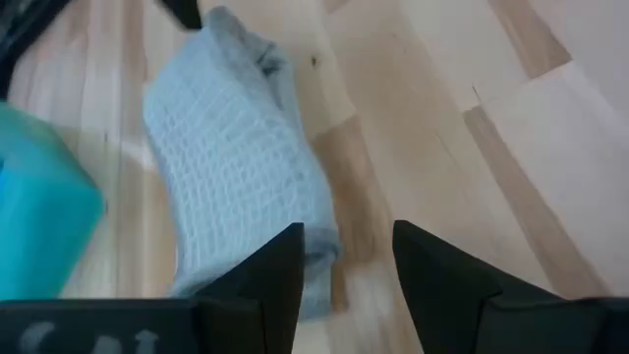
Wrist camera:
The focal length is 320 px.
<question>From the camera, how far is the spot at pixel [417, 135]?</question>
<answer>The spot at pixel [417, 135] sits about 0.15 m away.</answer>
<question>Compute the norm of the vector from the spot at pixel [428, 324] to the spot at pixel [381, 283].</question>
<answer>Straight line: 0.06 m.</answer>
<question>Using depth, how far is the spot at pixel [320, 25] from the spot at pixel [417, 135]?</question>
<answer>I get 0.10 m.</answer>
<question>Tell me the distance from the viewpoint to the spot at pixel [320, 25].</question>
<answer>The depth is 0.20 m.</answer>
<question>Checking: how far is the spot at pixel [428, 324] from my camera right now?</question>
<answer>About 0.08 m.</answer>
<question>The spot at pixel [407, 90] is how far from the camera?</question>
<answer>About 0.16 m from the camera.</answer>
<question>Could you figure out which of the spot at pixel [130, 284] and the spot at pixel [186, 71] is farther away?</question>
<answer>That's the spot at pixel [130, 284].</answer>
